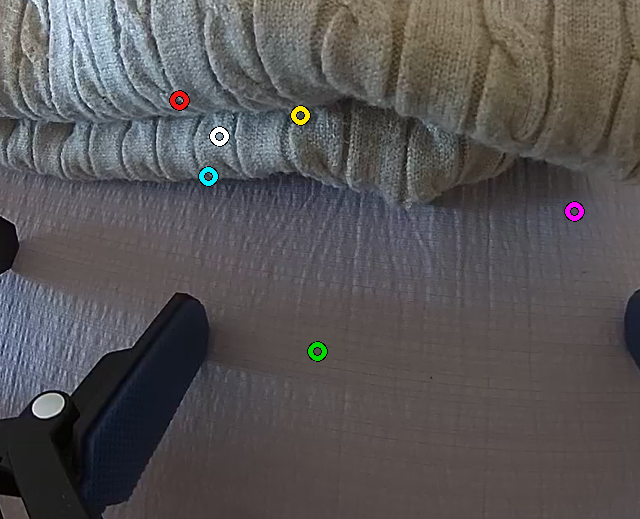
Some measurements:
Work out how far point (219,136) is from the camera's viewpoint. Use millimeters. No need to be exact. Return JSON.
{"estimate_mm": 108}
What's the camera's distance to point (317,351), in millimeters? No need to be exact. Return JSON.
{"estimate_mm": 106}
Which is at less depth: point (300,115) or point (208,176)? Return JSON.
{"estimate": "point (300,115)"}
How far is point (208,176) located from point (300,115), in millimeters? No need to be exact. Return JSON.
{"estimate_mm": 34}
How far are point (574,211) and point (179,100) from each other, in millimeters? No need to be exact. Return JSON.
{"estimate_mm": 94}
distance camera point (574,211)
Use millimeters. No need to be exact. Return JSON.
{"estimate_mm": 108}
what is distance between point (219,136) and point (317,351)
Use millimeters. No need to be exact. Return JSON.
{"estimate_mm": 51}
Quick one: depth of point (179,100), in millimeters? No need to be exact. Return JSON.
{"estimate_mm": 99}
